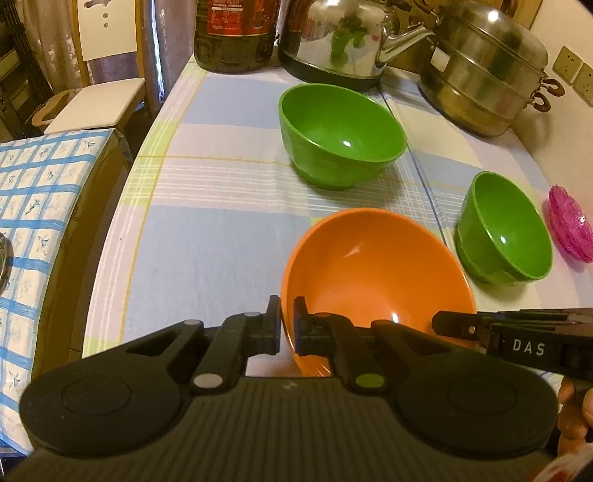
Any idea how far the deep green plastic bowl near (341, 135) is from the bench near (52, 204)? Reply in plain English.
Going straight from the deep green plastic bowl near (341, 135) to the bench near (52, 204) covers 734mm.

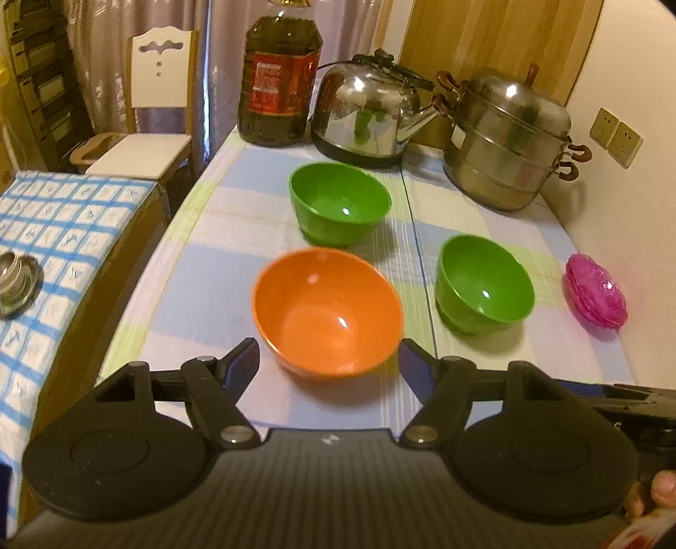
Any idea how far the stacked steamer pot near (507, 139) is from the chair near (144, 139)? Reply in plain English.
Going straight from the stacked steamer pot near (507, 139) to the chair near (144, 139) covers 1450mm.

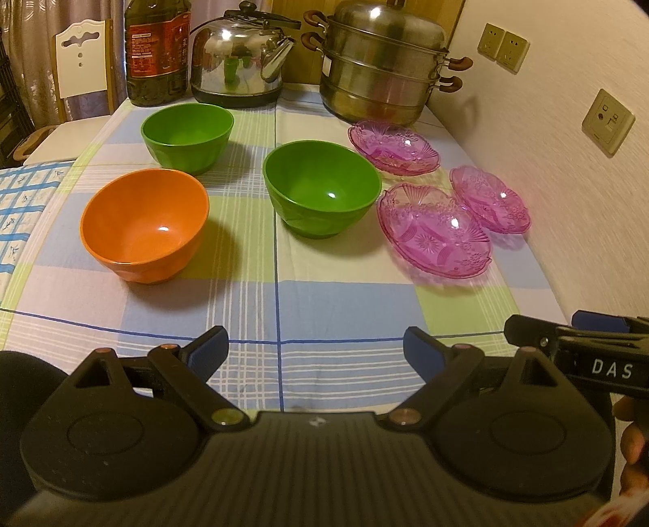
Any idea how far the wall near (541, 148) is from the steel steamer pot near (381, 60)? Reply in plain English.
Going straight from the wall near (541, 148) to the steel steamer pot near (381, 60) covers 355mm.

